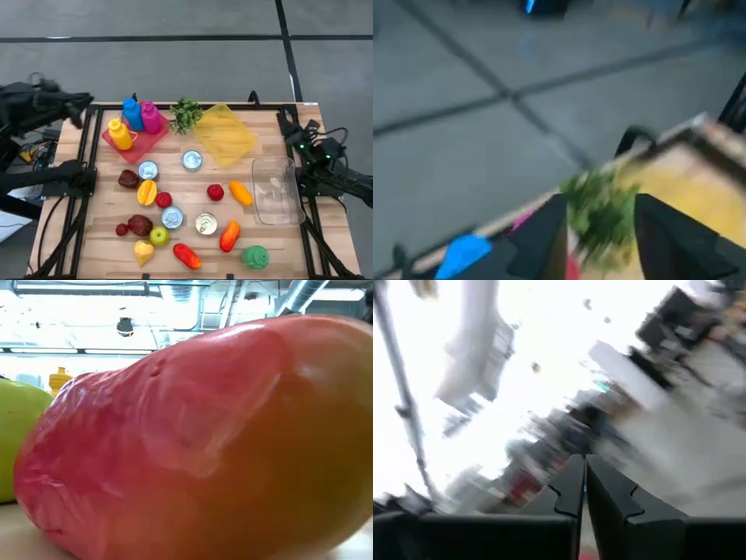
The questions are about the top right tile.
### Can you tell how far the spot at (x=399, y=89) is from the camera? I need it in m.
2.38

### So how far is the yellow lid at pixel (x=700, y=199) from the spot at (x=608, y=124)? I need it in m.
1.77

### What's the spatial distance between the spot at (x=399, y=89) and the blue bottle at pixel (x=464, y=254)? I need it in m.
2.31

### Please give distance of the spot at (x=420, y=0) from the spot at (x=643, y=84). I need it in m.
2.35

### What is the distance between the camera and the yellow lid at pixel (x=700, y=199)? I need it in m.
0.71

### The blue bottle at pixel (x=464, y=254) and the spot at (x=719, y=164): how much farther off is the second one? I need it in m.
0.52

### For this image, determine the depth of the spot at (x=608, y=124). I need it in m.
2.46

